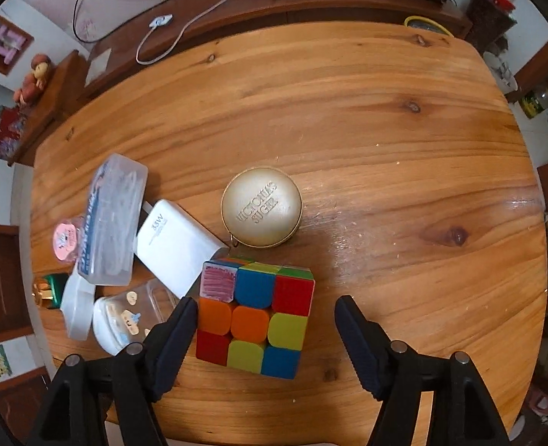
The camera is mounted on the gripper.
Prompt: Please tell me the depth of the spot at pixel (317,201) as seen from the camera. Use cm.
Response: About 16.0 cm.

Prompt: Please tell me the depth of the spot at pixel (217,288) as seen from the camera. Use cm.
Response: About 10.6 cm.

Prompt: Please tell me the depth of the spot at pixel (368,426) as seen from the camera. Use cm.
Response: About 13.4 cm.

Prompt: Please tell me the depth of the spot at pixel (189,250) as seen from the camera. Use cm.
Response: About 13.8 cm.

